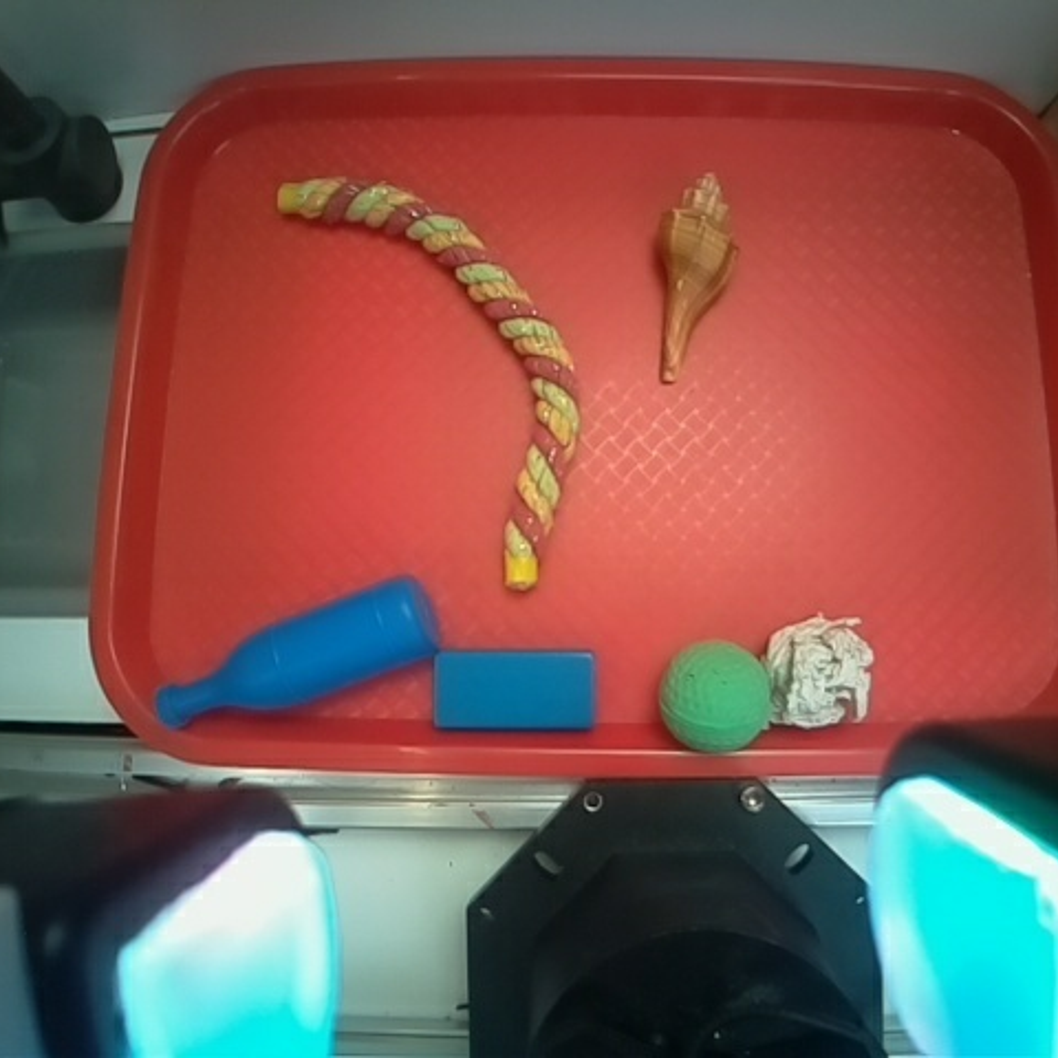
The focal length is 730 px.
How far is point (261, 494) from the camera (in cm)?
30.2
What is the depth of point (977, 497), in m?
0.31
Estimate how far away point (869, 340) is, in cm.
31.6
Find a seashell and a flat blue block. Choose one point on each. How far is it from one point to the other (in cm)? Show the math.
Seashell: at (693, 272), depth ~ 30.4 cm
Flat blue block: at (516, 691), depth ~ 28.1 cm
Difference in the image plane ~ 18.5 cm
Depth difference = 30.4 - 28.1 = 2.3 cm
Total distance = sqrt(difference in the image plane**2 + depth difference**2) = sqrt(18.5**2 + 2.3**2) = 18.6 cm
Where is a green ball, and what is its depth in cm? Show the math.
Location: (717, 695)
Edge pixels: (660, 697), (770, 697)
Size in pixels = 770 - 660 = 110 px
Real size ~ 4.2 cm
Depth = focal length * real size / size in pixels = 730 * 4.2 / 110 = 27.9 cm
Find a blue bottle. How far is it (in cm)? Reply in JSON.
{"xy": [300, 649], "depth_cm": 26.4}
